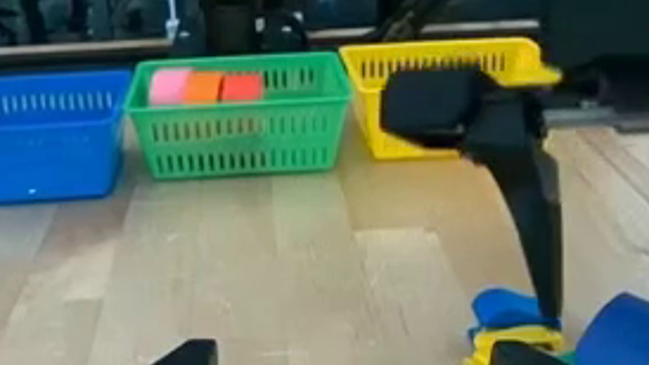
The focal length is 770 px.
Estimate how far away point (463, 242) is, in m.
0.442
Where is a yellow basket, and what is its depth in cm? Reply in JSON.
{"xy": [505, 55], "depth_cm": 60.4}
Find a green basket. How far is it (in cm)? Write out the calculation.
Location: (275, 136)
Endpoints: (134, 122), (344, 109)
Apparent span = √((344 − 134)² + (122 − 109)²) = 210 px
Actual span ≈ 13.7 cm
Distance from the camera = focal length × actual span / apparent span = 770 × 13.7 / 210 = 50.2 cm
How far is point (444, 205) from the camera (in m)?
0.483
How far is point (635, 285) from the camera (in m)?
0.393
